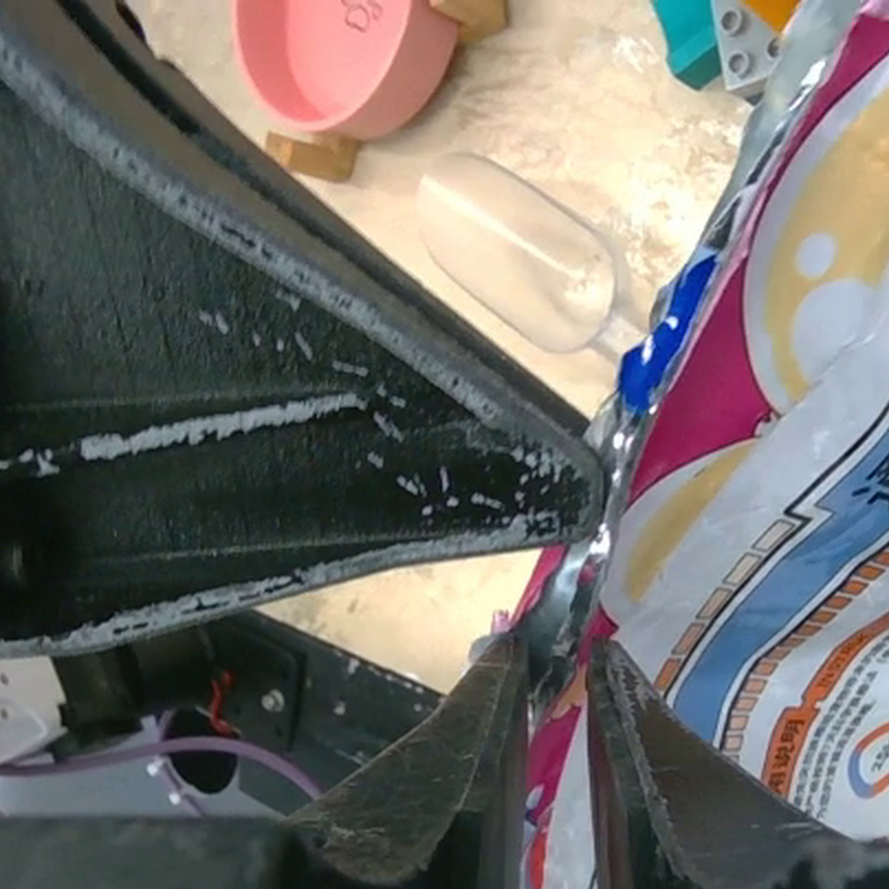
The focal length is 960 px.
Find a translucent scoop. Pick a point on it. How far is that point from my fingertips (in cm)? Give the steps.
Where the fingertips would meet: pixel (548, 712), depth ≈ 14.8 cm
Translucent scoop: pixel (513, 247), depth ≈ 47.1 cm
Forward = object depth − fingertip depth = 47.1 − 14.8 = 32.3 cm
Right of the fingertips ≈ -2.1 cm
Down from the fingertips ≈ -17.2 cm
Total distance = √(forward² + right² + down²) = √(32.3² + (-2.1)² + (-17.2)²) = 36.7 cm
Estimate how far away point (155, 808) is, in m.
0.710
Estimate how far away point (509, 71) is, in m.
0.472
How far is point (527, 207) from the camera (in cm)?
46.8
